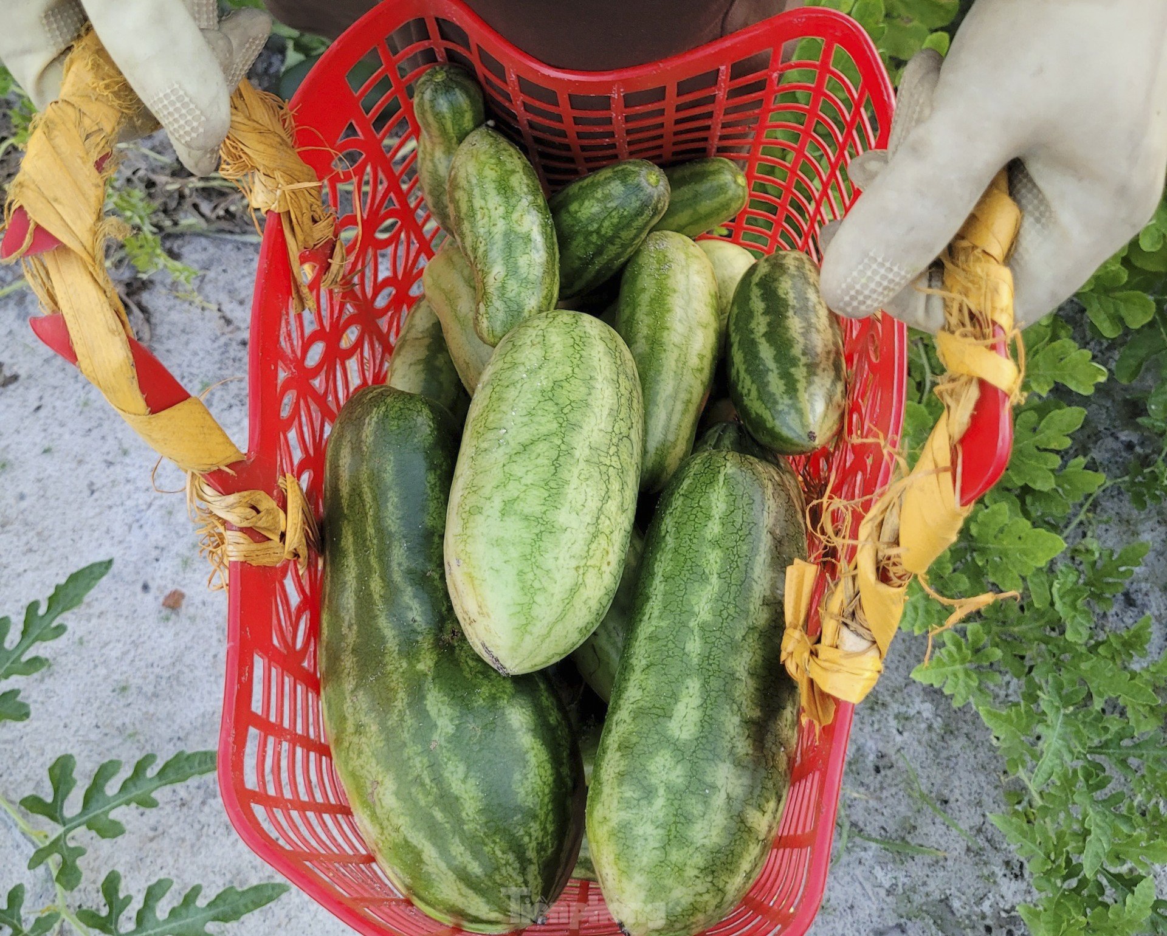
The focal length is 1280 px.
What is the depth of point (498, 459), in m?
0.636
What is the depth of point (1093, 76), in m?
0.532
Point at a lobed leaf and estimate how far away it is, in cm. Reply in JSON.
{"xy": [102, 802], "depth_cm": 71.8}
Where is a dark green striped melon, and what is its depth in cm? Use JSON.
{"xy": [427, 690], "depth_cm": 65.7}
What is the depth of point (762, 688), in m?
0.650
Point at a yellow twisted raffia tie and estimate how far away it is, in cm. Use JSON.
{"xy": [913, 494], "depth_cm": 53.5}
